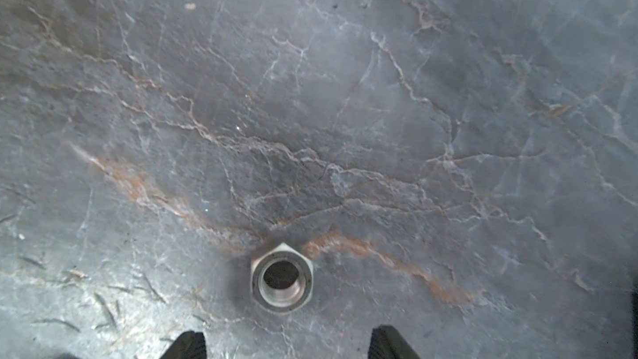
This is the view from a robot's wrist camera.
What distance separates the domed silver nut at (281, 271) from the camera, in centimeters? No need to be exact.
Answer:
12
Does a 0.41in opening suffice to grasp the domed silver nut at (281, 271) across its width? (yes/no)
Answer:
No.
